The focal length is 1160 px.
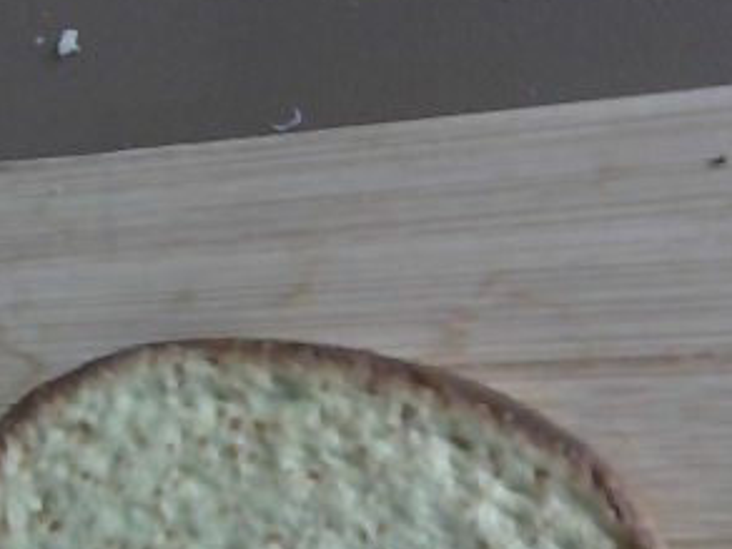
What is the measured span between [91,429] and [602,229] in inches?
3.15

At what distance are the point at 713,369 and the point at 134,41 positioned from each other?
0.121m

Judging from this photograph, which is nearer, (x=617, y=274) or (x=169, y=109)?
(x=617, y=274)

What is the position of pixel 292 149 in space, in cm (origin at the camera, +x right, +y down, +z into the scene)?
(-1.1, -2.0, 18.5)

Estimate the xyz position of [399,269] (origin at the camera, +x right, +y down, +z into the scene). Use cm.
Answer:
(0.5, -0.1, 17.7)

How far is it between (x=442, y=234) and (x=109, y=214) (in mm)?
57

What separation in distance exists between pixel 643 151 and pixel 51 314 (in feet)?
0.325

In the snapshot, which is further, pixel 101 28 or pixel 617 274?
pixel 101 28

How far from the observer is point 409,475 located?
15.3 centimetres

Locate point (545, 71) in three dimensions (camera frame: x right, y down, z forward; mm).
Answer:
(30, -33, 192)

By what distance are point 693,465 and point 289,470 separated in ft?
0.184

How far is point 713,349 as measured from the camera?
0.159 meters

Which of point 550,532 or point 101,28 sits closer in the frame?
point 550,532

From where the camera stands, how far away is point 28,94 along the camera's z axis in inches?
8.81

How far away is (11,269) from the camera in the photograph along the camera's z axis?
0.653 ft

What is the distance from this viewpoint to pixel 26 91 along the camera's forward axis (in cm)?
22.4

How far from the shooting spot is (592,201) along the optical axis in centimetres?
16.8

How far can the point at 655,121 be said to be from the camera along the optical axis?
16.7cm

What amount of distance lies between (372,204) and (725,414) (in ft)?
0.202

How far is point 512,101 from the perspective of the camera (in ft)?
0.633

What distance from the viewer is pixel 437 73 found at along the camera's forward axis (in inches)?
7.79

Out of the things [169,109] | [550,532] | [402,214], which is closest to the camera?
[550,532]

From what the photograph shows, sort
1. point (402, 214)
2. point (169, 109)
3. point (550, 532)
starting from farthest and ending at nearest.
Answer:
point (169, 109) > point (402, 214) > point (550, 532)
